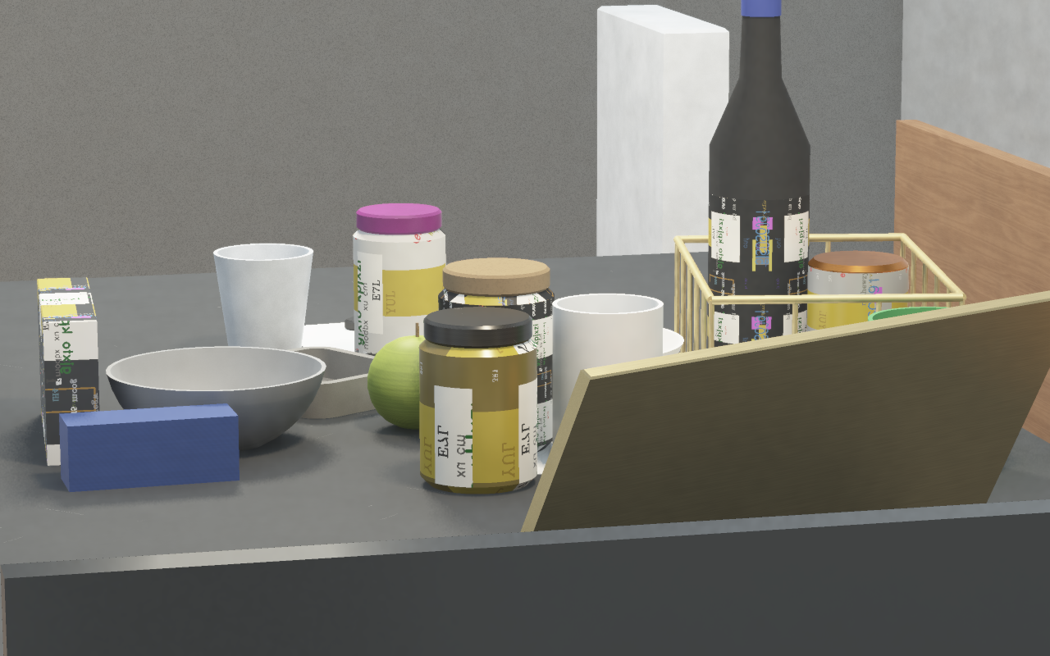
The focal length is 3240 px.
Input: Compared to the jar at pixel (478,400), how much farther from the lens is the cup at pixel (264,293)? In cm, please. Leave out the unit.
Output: 41
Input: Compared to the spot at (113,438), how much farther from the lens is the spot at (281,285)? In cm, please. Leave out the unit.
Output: 38
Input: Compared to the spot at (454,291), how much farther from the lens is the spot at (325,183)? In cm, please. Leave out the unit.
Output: 351
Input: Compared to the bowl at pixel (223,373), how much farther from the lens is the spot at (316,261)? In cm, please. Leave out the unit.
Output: 341
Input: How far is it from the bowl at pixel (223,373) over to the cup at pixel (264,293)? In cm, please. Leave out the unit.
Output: 19
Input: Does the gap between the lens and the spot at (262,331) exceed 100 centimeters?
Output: Yes.
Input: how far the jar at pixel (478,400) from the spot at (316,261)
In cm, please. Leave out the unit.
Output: 366
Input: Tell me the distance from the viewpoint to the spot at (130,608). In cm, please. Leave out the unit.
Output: 121
